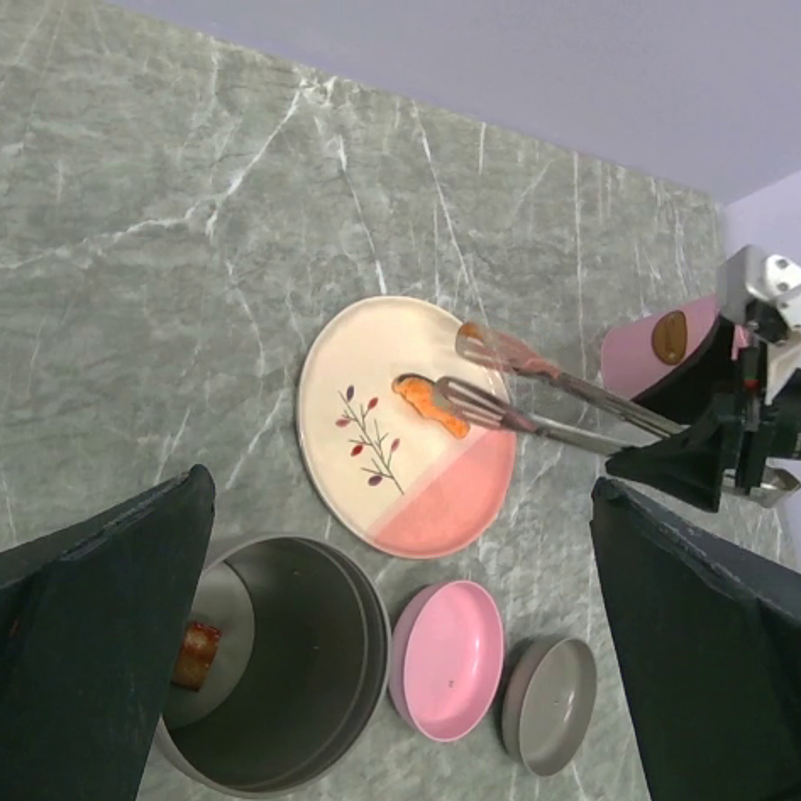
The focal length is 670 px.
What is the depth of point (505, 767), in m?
0.525
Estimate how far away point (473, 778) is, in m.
0.505
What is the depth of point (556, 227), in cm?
71.6
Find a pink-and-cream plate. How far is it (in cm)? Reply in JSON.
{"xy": [415, 490], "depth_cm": 51.6}
